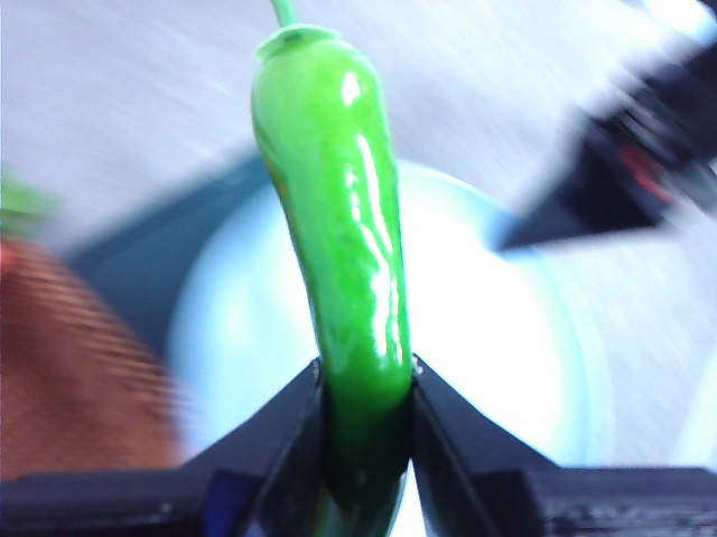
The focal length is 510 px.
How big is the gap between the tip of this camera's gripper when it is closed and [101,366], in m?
0.22

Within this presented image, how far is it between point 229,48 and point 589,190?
392 mm

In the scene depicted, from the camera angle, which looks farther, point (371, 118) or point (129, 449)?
point (129, 449)

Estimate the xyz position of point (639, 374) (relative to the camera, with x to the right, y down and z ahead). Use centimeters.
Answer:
(21.6, 8.4, 40.7)

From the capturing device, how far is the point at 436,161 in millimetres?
482

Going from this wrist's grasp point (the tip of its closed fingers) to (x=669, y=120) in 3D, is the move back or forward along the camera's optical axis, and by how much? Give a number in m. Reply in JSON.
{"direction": "forward", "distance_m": 0.109}

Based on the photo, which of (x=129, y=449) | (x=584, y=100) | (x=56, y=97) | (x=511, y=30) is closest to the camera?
(x=129, y=449)

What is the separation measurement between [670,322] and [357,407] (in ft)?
1.39

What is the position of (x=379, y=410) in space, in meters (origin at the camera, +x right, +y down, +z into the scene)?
(0.003, 0.030, 0.108)

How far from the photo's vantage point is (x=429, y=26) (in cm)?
58.8

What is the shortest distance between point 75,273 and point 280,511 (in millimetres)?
332

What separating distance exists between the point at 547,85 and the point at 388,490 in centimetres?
56.2

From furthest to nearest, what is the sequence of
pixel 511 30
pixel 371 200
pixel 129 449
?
pixel 511 30 → pixel 129 449 → pixel 371 200

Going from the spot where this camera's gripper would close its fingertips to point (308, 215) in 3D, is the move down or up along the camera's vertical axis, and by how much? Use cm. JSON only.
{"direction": "up", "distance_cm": 3.8}

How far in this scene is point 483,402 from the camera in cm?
36.1

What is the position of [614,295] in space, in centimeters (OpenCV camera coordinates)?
(21.4, 2.3, 44.2)

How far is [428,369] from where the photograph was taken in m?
0.12

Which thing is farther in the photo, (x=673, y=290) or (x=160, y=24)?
(x=160, y=24)

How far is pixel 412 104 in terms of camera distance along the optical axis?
20.35 inches

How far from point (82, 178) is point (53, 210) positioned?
0.118 ft

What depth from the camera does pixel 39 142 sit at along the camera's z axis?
411 millimetres

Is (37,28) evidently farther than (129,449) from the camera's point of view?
Yes

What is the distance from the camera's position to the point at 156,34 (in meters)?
0.50

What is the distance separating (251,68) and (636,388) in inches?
17.53

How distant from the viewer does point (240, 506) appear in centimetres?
6.8

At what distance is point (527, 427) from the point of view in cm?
36.1

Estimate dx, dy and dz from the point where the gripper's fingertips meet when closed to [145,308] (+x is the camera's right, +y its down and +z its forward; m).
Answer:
(-0.153, 0.000, 0.220)
